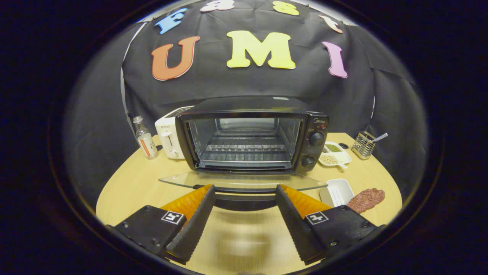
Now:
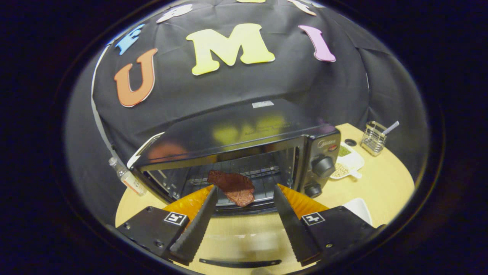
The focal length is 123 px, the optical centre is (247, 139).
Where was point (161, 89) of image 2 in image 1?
[195, 72]
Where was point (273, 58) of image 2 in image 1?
[293, 66]
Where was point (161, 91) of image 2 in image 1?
[196, 73]
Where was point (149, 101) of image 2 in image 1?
[182, 79]
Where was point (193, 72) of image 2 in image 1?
[228, 64]
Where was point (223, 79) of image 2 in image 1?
[251, 75]
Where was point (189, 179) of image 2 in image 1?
[209, 144]
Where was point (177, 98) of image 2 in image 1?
[209, 82]
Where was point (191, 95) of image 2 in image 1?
[222, 82]
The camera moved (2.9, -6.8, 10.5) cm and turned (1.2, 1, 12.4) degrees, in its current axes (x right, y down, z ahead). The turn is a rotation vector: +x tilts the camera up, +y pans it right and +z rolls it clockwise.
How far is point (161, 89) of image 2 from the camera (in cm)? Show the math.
Match in image 1: (195, 72)
Lens distortion: too large to triangulate
Estimated depth ≈ 39.5 cm
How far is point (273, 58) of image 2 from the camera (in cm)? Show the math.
Match in image 1: (293, 66)
Lens distortion: too large to triangulate
Estimated depth ≈ 41.0 cm
